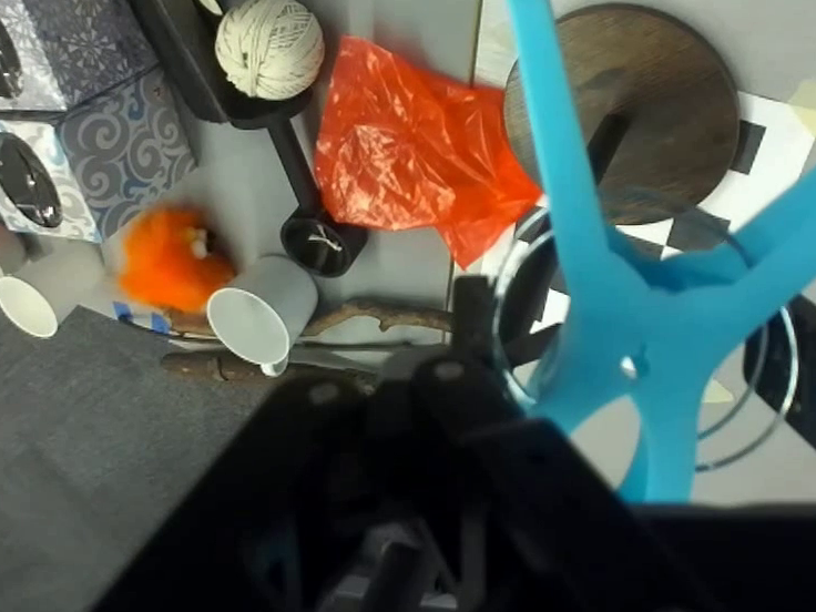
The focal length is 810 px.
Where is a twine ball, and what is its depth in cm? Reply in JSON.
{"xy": [269, 47], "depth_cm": 60.5}
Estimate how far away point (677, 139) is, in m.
0.580
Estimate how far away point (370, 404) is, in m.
0.122
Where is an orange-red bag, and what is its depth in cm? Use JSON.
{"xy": [417, 165], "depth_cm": 66.0}
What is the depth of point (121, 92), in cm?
69.1
